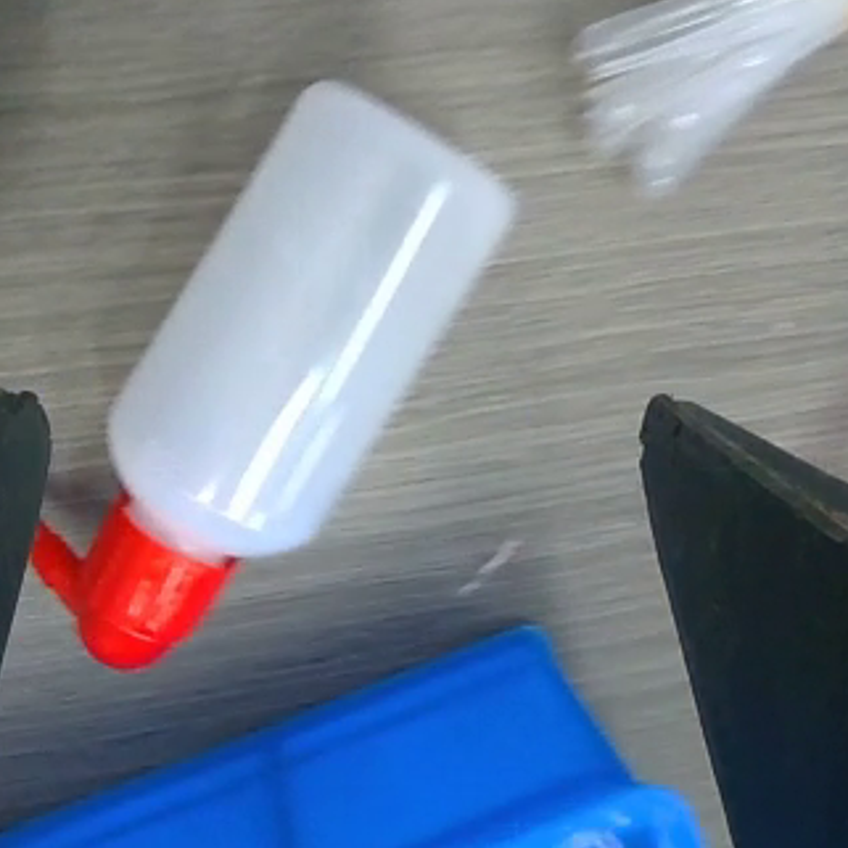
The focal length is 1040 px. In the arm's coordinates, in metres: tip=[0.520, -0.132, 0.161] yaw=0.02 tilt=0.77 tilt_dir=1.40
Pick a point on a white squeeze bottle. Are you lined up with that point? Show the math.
White squeeze bottle: pixel (365, 225)
Going straight down, the gripper lands at: (279, 320)
Gap right in the image ≈ 0.018 m
Gap up in the image ≈ 0.021 m
Image right, in the arm's axes = (cos(yaw), sin(yaw)) = (cos(0.02), sin(0.02)) = (1.000, 0.020)
Image up, in the arm's axes = (-sin(yaw), cos(yaw)) = (-0.020, 1.000)
Move = gap right × image right + gap up × image up = 0.018 × (1.000, 0.020) + 0.021 × (-0.020, 1.000) = (0.018, 0.021) m
New position = tip + move = (0.520, -0.132) + (0.018, 0.021) = (0.538, -0.111) m
Length of the move = √(0.018² + 0.021²) = 0.028 m
Lined up (within 0.02 m)? 0.028 ≥ 0.02, so no
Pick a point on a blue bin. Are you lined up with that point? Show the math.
Blue bin: pixel (458, 785)
Going straight down, the gripper lands at: (279, 320)
Gap right in the image ≈ 0.043 m
Gap up in the image ≈ -0.117 m
Image right, in the arm's axes = (cos(yaw), sin(yaw)) = (cos(0.02), sin(0.02)) = (1.000, 0.020)
Image up, in the arm's axes = (-sin(yaw), cos(yaw)) = (-0.020, 1.000)
Move = gap right × image right + gap up × image up = 0.043 × (1.000, 0.020) + (-0.117) × (-0.020, 1.000) = (0.045, -0.116) m
New position = tip + move = (0.520, -0.132) + (0.045, -0.116) = (0.565, -0.248) m
Length of the move = √(0.045² + (-0.116)²) = 0.124 m
Lined up (within 0.02 m)? 0.124 ≥ 0.02, so no
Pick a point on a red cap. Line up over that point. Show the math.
Red cap: pixel (136, 595)
Going straight down, the gripper lands at: (279, 320)
Gap right in the image ≈ -0.033 m
Gap up in the image ≈ -0.067 m
Image right, in the arm's axes = (cos(yaw), sin(yaw)) = (cos(0.02), sin(0.02)) = (1.000, 0.020)
Image up, in the arm's axes = (-sin(yaw), cos(yaw)) = (-0.020, 1.000)
Move = gap right × image right + gap up × image up = -0.033 × (1.000, 0.020) + (-0.067) × (-0.020, 1.000) = (-0.032, -0.068) m
New position = tip + move = (0.520, -0.132) + (-0.032, -0.068) = (0.488, -0.200) m
Length of the move = √((-0.032)² + (-0.068)²) = 0.075 m
Lined up before moving (within 0.02 m)? 0.075 ≥ 0.02, so no
